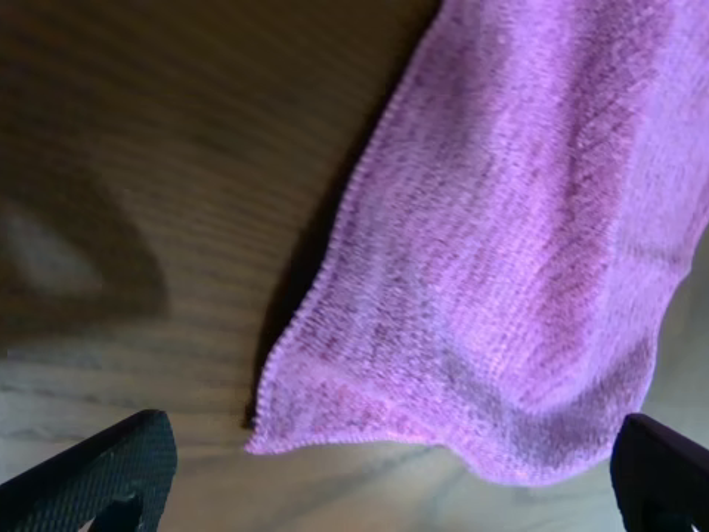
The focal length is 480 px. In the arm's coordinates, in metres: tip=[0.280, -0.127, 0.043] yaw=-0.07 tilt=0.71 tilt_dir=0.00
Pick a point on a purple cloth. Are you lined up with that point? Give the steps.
Purple cloth: pixel (584, 111)
Spot straight below the gripper: (271, 340)
Offset right in the picture ~ 0.124 m
Offset up in the picture ~ 0.053 m
Picture right, in the arm's axes = (cos(yaw), sin(yaw)) = (cos(-0.07), sin(-0.07)) = (0.998, -0.070)
Picture up, in the arm's axes = (-sin(yaw), cos(yaw)) = (0.070, 0.998)
Move = offset right * picture right + offset up * picture up = 0.124 * (0.998, -0.070) + 0.053 * (0.070, 0.998) = (0.127, 0.044) m
Goal = tip + move = (0.280, -0.127) + (0.127, 0.044) = (0.407, -0.083) m
Length of the move = sqrt(0.127**2 + 0.044**2) = 0.134 m
Lined up (within 0.02 m)? 0.134 >= 0.02, so no
